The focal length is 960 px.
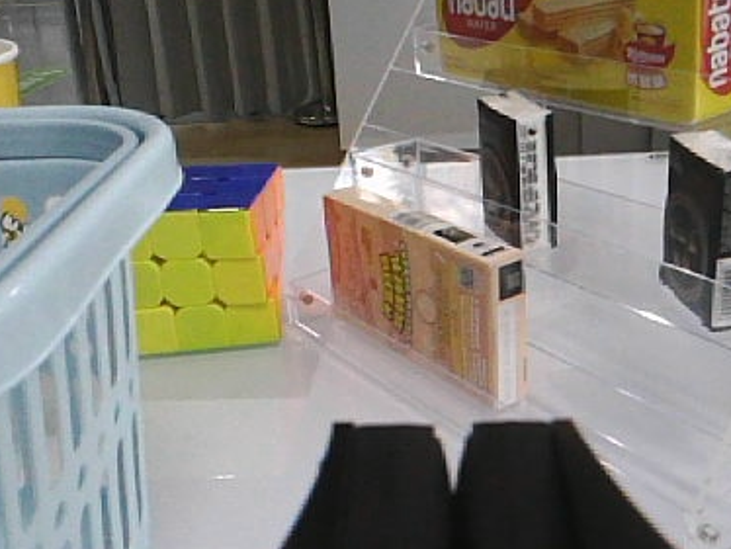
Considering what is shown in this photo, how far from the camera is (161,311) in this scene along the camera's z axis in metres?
0.581

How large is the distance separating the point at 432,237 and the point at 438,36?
153 mm

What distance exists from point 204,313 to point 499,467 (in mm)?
492

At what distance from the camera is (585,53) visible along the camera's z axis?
492mm

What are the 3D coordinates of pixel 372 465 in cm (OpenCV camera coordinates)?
(0.1, 2.0, 10.1)

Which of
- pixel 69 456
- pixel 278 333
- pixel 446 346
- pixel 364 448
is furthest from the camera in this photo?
pixel 278 333

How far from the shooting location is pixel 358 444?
4.15 inches

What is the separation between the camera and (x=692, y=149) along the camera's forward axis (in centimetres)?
39.9

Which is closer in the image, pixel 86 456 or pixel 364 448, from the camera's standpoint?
pixel 364 448

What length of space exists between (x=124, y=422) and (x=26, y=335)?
146 millimetres

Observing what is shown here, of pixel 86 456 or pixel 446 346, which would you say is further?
pixel 446 346

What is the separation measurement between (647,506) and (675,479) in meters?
0.026

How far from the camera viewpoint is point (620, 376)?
52.8 cm

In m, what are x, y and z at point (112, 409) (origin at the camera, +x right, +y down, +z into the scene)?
(-0.088, 0.047, 0.349)

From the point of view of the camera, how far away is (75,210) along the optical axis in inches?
10.81

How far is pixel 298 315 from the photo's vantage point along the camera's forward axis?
0.615 metres

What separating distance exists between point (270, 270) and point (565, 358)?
185mm

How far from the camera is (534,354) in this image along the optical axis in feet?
1.826

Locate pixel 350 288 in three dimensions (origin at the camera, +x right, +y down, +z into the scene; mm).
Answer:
(-9, 8, 583)

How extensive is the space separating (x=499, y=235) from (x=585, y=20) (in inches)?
4.78

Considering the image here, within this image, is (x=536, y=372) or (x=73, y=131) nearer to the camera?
(x=73, y=131)

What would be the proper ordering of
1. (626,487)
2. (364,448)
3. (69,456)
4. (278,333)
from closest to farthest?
(364,448), (69,456), (626,487), (278,333)

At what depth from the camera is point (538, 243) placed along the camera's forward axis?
0.505 metres
